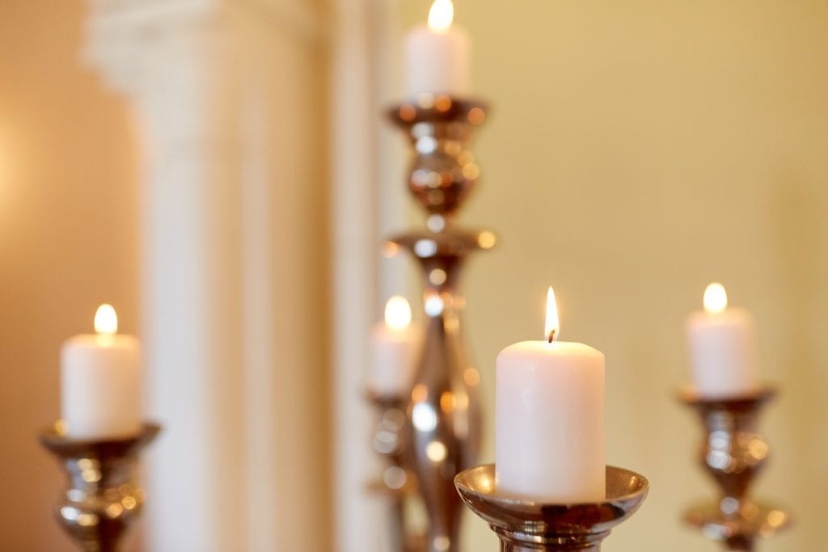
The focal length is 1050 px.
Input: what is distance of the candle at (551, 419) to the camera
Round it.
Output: Roughly 50 cm from the viewpoint.
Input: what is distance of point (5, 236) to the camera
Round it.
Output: Roughly 73 cm from the viewpoint.
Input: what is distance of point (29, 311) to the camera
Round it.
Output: Roughly 75 cm from the viewpoint.
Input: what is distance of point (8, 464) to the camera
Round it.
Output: Roughly 72 cm from the viewpoint.
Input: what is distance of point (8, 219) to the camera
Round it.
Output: Roughly 73 cm from the viewpoint.
